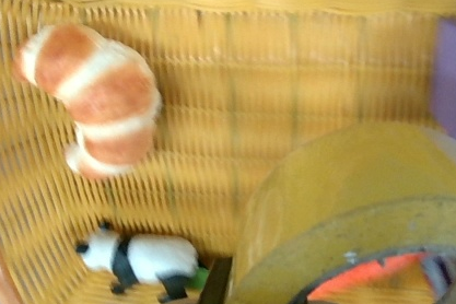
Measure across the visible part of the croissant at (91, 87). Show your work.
Actual size ~ 9.0 cm
Opposite edges: (55, 27), (136, 162)
Size in the image = sqrt((136 - 55)**2 + (162 - 27)**2) = 157 px
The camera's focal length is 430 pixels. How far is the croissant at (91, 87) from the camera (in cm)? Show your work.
Depth = focal length * actual size / size in the image = 430 * 9.0 / 157 = 24.6 cm
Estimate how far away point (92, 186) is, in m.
0.315
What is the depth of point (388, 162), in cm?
11.7
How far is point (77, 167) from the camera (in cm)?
27.4
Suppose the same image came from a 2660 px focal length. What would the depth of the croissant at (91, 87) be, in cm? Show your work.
Depth = focal length * actual size / size in the image = 2660 * 9.0 / 157 = 152.5 cm
